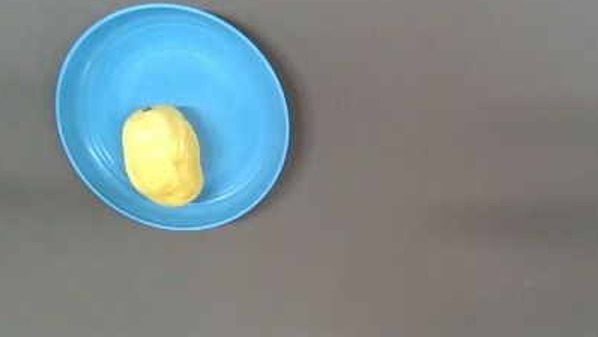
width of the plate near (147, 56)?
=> 20 cm
